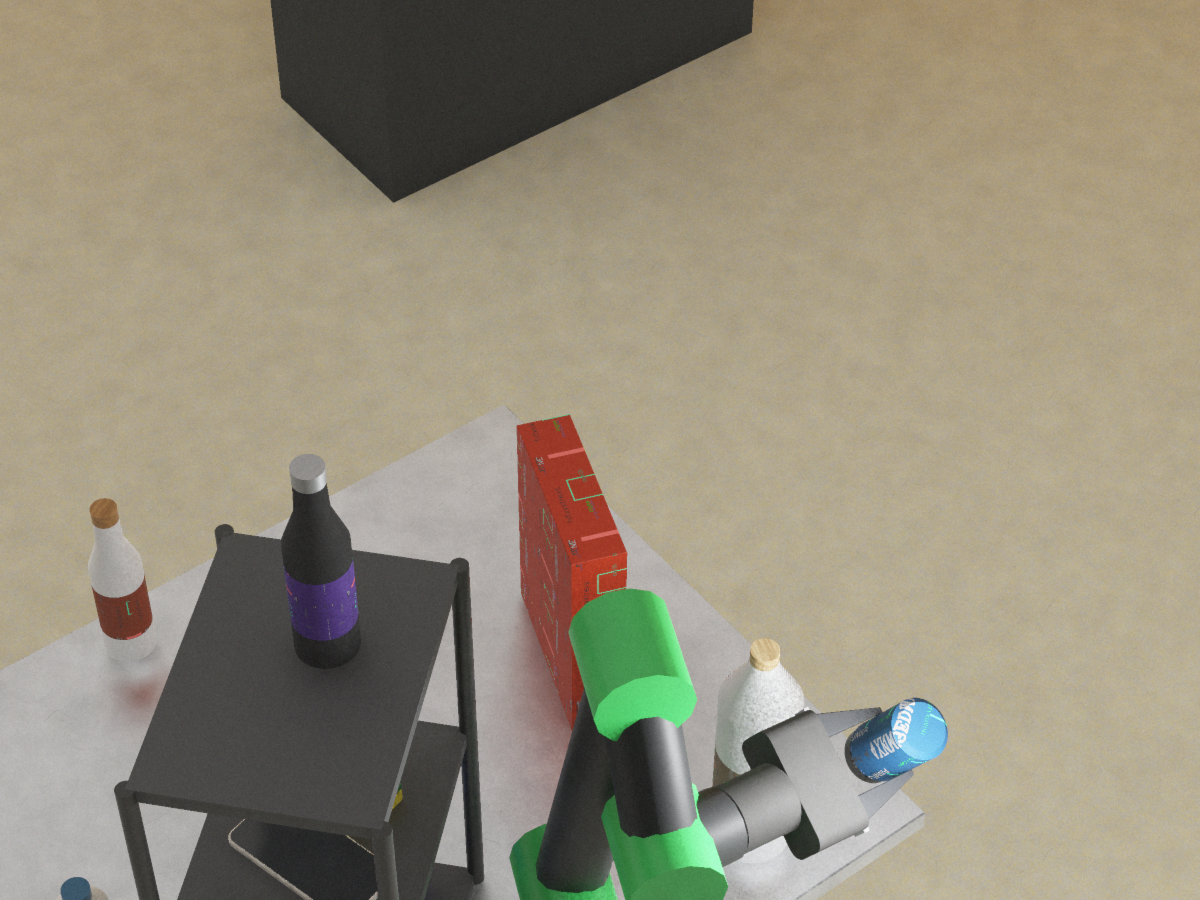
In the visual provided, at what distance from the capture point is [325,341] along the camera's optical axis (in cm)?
426.9

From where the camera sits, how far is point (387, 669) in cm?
221.1

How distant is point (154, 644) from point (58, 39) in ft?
7.495

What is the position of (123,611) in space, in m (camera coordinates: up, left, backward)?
(-0.182, 0.538, -2.803)

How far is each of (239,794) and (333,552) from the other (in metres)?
0.222

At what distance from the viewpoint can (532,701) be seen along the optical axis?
9.291ft

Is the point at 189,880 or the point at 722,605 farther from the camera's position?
the point at 722,605

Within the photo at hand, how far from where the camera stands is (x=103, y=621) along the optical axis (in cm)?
282.6

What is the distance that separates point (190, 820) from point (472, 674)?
48.7cm

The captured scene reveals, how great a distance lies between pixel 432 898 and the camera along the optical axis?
2.629 m

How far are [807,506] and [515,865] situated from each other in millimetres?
1601

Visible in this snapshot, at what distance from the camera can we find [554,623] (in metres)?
2.766

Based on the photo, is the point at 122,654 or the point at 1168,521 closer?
the point at 122,654

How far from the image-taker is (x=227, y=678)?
2.203 metres

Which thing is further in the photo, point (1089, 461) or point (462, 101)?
point (462, 101)

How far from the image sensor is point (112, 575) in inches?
108.77

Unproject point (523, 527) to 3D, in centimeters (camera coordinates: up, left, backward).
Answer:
(-8.8, 8.7, -282.9)
